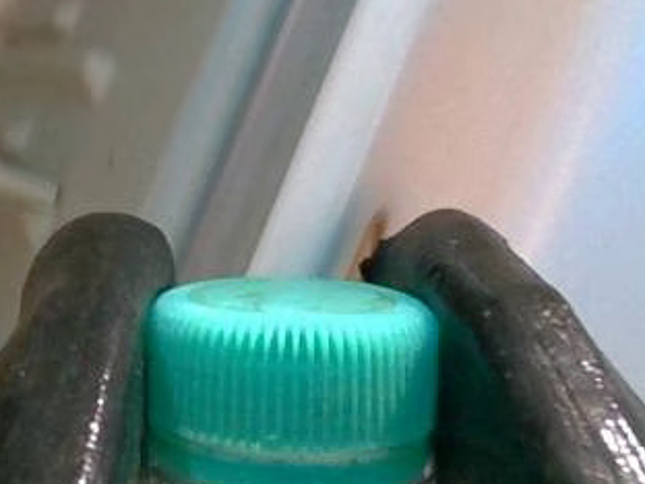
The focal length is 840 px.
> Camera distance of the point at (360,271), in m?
It's 0.101 metres away.
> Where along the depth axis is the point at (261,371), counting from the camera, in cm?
7.6 centimetres.
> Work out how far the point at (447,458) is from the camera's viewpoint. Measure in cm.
The depth is 8.1 centimetres.
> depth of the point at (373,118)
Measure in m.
Somewhere near 0.109 metres.
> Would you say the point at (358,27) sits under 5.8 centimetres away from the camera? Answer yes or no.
no
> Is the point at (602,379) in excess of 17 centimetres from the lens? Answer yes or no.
no
